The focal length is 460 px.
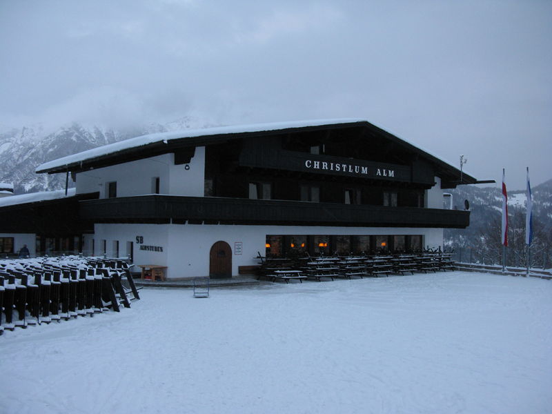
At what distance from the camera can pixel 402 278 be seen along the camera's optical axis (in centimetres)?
2678

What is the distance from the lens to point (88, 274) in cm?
1405

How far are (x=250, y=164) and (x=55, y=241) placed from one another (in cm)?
1448

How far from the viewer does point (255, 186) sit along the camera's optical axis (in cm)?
2700

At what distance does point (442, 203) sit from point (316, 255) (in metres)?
14.6

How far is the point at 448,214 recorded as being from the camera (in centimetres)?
3466

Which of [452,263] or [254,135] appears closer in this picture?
[254,135]

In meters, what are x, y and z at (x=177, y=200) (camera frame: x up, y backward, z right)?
(0.32, -21.95, -4.74)

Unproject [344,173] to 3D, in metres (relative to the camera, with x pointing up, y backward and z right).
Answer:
(2.12, -28.80, 4.34)

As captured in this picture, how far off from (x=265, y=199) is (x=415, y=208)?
38.6 ft

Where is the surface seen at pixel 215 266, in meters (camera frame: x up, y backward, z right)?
(-3.20, -24.39, -3.23)

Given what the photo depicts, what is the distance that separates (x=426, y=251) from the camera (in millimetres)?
33406

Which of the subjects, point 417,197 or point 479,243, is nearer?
point 417,197

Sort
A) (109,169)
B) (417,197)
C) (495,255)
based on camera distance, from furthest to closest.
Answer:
(495,255), (417,197), (109,169)

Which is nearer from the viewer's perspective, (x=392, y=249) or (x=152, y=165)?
(x=152, y=165)

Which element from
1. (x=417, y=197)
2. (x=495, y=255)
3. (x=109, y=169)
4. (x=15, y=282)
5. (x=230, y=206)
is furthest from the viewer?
(x=495, y=255)

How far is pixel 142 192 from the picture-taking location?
25516 millimetres

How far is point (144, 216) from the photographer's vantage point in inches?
869

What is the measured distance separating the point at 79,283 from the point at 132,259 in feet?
42.4

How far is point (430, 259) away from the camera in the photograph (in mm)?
31625

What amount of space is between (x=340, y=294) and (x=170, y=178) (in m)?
10.2

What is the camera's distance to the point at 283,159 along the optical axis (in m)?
26.1

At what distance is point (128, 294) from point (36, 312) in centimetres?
563
